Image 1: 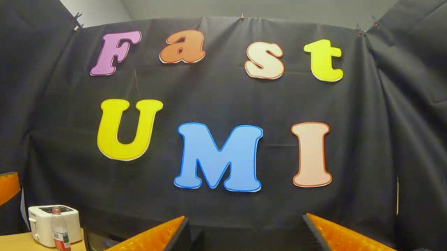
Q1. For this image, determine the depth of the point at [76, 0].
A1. around 1797 mm

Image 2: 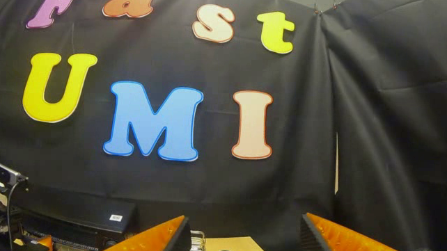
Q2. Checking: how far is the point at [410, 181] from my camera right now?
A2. around 605 mm

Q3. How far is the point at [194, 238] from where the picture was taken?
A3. around 628 mm

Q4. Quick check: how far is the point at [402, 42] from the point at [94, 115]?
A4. around 1299 mm

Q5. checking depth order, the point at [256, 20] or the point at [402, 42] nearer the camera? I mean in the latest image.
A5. the point at [402, 42]

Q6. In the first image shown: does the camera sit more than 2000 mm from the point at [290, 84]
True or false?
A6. false

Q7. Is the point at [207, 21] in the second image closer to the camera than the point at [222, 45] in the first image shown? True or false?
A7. true

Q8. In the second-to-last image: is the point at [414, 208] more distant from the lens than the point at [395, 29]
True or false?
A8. false

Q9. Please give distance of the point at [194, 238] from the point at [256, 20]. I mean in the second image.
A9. around 1099 mm

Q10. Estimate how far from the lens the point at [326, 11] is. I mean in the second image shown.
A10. around 1103 mm

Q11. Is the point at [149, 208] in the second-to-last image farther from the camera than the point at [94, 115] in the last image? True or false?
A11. true

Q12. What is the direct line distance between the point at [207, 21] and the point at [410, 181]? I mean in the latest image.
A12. around 1150 mm

